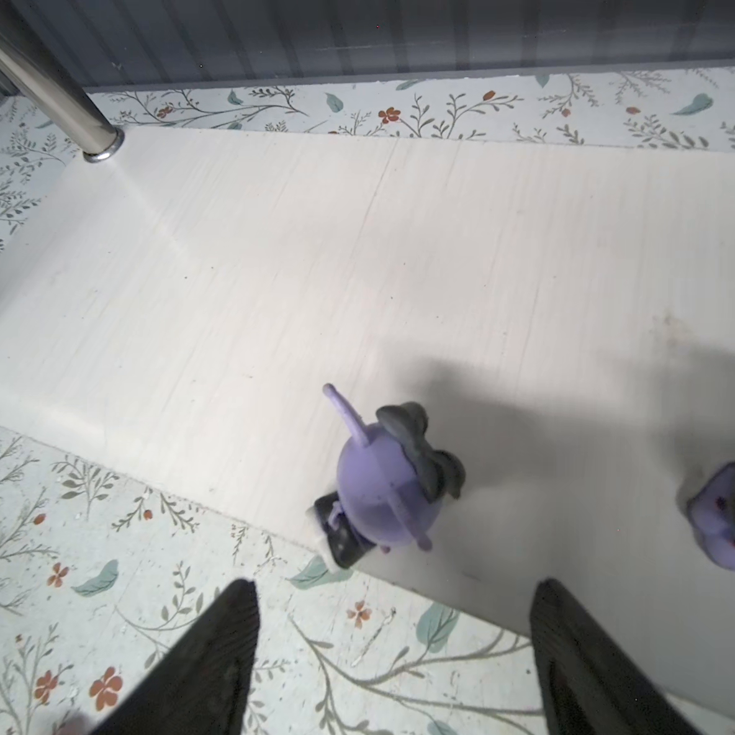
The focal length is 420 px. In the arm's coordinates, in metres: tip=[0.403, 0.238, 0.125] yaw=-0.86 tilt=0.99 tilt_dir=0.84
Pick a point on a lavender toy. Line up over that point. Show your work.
Lavender toy: pixel (398, 477)
Where the gripper would land: (421, 603)
Offset right in the picture: about 0.002 m
Offset up in the picture: about 0.026 m
Picture right, in the arm's axes = (cos(yaw), sin(yaw)) = (cos(-0.86), sin(-0.86)) = (0.652, -0.758)
Picture up, in the arm's axes = (-sin(yaw), cos(yaw)) = (0.758, 0.652)
Move = offset right * picture right + offset up * picture up = 0.002 * (0.652, -0.758) + 0.026 * (0.758, 0.652) = (0.021, 0.015) m
Target = tip + move = (0.403, 0.238) + (0.021, 0.015) = (0.424, 0.253) m
Length of the move = sqrt(0.021^2 + 0.015^2) = 0.026 m
Lined up before moving (within 0.02 m)? 0.026 >= 0.02, so no
